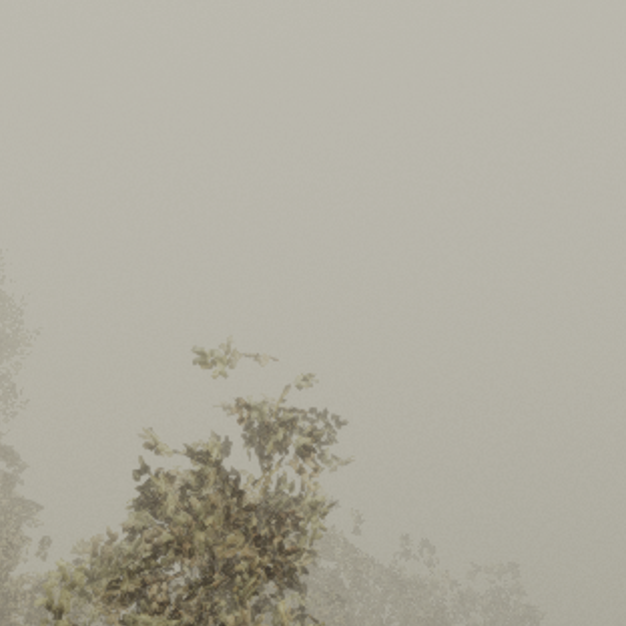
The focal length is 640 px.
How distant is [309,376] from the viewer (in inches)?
254

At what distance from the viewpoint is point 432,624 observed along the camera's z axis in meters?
25.4

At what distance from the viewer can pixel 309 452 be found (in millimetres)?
6157

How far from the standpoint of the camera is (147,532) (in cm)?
623

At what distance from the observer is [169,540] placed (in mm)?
5396

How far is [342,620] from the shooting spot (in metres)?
17.4

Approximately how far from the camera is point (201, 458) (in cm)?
624

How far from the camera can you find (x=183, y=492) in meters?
6.44

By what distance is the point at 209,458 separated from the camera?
18.4 feet
